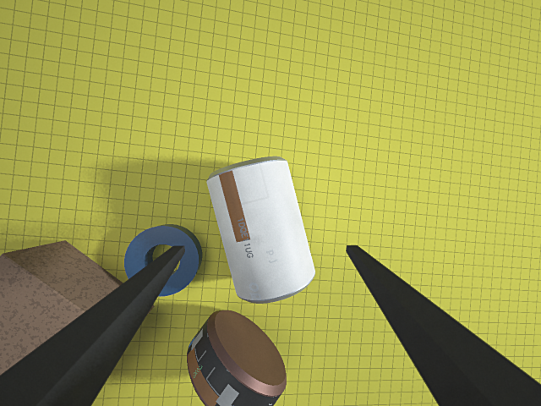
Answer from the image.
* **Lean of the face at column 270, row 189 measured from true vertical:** 71°
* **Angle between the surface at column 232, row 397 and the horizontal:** 7°
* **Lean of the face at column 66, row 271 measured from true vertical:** 0°
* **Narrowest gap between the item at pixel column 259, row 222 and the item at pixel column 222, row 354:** 3 centimetres
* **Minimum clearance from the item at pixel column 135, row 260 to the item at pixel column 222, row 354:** 4 centimetres
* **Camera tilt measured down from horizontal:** 83°
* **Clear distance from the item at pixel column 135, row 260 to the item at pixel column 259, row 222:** 3 centimetres
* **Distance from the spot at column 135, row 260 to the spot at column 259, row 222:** 13 centimetres
